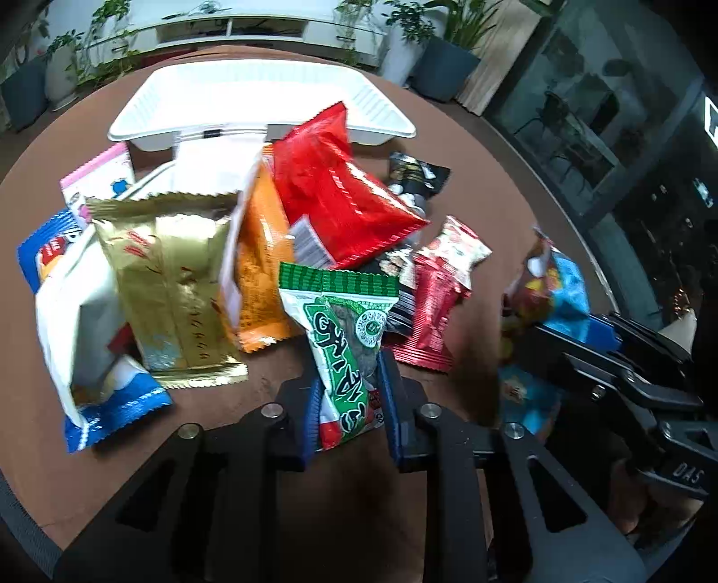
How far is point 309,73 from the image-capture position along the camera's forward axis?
9.98 inches

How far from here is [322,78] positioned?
0.266 m

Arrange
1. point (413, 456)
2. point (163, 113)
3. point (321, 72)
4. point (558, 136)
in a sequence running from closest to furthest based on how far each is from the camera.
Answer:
point (413, 456)
point (163, 113)
point (321, 72)
point (558, 136)

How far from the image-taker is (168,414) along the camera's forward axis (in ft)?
0.302

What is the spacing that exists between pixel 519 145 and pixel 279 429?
289.7 cm

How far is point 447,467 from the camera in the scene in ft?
0.175

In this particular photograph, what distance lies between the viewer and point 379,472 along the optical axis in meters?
0.108

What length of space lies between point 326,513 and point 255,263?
11.7 centimetres

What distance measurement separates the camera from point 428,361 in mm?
143

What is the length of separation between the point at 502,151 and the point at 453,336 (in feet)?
8.049

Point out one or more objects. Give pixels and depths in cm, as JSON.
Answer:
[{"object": "green-and-white seed packet", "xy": [346, 332], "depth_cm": 10.2}]

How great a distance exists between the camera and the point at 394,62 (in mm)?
1248

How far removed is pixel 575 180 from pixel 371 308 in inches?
103.03

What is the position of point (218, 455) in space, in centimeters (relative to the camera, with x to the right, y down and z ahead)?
(-3.6, 4.4, 5.9)

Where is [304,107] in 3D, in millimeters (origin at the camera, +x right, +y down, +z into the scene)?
(-50, -201, 249)

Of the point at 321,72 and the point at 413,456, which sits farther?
the point at 321,72

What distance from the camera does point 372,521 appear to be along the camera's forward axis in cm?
9.4

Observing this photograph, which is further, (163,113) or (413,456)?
(163,113)
